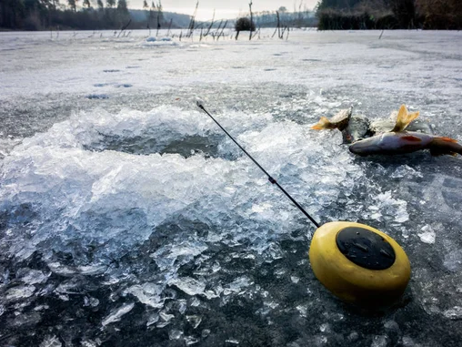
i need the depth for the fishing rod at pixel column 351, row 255 Approximately 23.5 cm.
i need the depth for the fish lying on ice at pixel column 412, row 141 Approximately 43.3 cm.
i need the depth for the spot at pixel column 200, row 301 Approximately 24.8 cm.
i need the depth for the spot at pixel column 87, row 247 Approximately 28.8 cm.
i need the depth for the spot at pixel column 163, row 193 Approximately 32.8 cm.
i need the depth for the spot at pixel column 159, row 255 Approximately 28.1 cm.
